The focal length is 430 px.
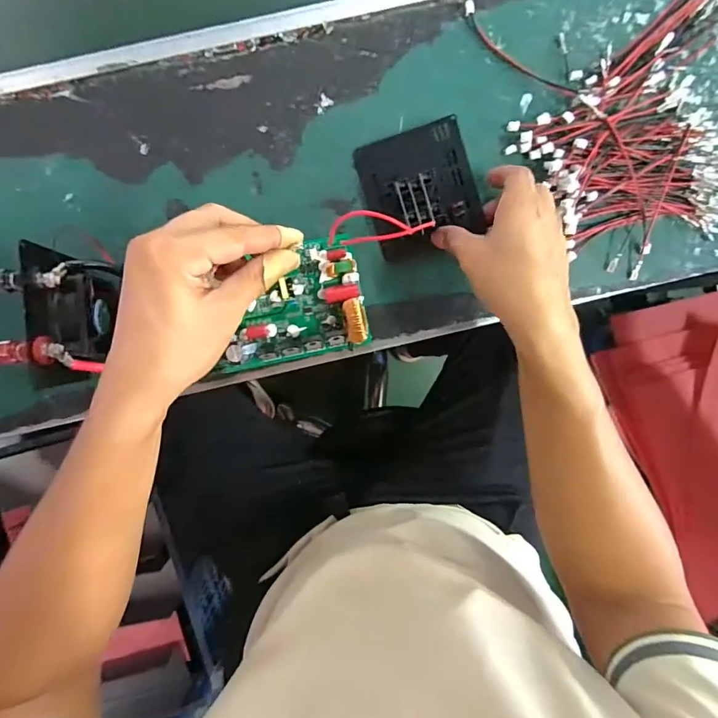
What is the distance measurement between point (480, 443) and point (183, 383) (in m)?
0.374

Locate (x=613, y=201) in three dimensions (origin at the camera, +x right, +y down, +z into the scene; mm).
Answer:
(220, -137, 374)

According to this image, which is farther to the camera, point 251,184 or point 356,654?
point 251,184

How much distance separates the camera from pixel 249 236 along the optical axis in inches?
9.75

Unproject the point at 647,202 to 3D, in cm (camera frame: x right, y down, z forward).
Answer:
(24.3, -13.2, 36.4)

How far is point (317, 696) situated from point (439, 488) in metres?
0.278

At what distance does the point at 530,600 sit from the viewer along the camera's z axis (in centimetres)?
38.2

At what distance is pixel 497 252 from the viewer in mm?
287

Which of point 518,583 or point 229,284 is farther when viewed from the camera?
point 518,583

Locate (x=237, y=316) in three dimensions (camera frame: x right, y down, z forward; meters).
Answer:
(-0.071, -0.025, 0.253)

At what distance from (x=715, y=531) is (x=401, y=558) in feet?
3.104

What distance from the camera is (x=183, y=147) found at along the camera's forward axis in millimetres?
359

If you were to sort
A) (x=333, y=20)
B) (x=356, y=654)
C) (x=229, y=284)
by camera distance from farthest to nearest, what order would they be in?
(x=333, y=20) > (x=356, y=654) > (x=229, y=284)

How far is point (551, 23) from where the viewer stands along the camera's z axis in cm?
35.9

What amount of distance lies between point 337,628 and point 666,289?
119.1cm

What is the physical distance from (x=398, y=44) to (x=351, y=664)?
46.8 cm

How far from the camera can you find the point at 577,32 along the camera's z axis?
363mm

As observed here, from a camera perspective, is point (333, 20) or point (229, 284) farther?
point (333, 20)

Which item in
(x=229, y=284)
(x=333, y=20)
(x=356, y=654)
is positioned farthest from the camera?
(x=333, y=20)

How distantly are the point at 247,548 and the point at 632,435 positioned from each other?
0.709 m

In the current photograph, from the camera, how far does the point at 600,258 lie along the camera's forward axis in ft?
1.257

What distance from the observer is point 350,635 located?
12.13 inches

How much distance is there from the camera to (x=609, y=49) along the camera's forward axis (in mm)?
362
